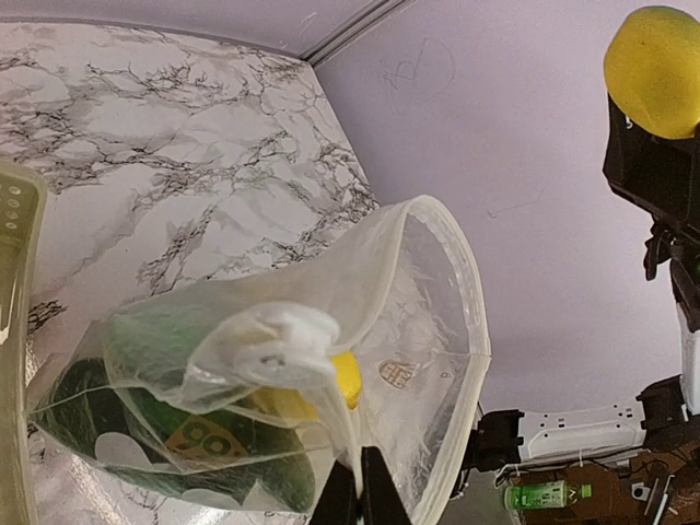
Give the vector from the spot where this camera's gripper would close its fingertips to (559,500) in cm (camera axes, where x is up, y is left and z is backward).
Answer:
(-46.5, -45.4, -54.1)

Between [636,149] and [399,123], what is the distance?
1.688 feet

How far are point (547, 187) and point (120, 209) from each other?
2.028ft

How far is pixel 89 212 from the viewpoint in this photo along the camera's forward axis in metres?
0.263

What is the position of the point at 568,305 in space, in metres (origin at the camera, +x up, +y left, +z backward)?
(-0.066, -0.389, -0.604)

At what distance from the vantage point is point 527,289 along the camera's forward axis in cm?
63.6

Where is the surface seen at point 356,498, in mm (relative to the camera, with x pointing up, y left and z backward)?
(-52, 0, -73)

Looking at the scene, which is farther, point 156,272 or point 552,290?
point 552,290

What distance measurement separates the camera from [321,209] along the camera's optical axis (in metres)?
0.535

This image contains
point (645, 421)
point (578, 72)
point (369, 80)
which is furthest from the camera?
point (369, 80)

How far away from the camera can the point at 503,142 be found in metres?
0.582

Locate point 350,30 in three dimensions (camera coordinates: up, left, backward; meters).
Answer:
(0.472, 0.013, -0.624)

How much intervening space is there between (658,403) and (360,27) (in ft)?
2.689

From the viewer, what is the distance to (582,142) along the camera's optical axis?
51.5cm

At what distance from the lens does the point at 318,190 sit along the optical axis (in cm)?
54.8

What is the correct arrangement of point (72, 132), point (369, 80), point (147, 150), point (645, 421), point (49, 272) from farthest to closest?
1. point (369, 80)
2. point (645, 421)
3. point (147, 150)
4. point (72, 132)
5. point (49, 272)

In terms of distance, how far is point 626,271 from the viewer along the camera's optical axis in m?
0.534

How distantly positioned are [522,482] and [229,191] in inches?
34.18

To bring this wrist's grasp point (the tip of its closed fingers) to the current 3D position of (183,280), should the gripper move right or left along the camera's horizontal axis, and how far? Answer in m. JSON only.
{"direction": "left", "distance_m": 0.165}

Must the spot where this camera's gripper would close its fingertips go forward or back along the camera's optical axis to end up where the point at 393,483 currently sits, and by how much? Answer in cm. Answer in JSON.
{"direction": "back", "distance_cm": 2.1}

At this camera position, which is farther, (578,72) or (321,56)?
(321,56)

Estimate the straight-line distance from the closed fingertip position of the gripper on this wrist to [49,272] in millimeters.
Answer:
280

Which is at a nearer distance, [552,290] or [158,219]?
[158,219]

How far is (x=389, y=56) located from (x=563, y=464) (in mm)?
942

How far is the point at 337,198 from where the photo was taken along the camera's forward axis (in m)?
0.580

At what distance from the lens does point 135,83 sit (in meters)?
0.330

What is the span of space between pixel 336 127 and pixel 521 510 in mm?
1023
